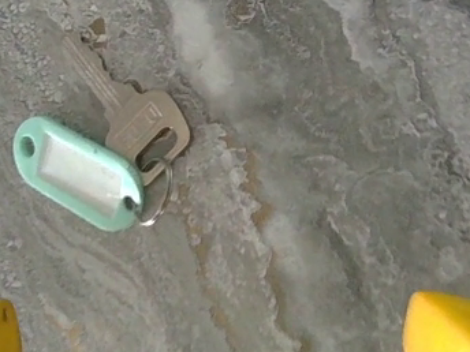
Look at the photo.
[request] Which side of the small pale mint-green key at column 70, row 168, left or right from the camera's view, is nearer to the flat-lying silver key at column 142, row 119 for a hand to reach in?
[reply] right
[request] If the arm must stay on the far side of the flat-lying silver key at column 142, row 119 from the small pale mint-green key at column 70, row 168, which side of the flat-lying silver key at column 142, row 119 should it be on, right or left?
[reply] right
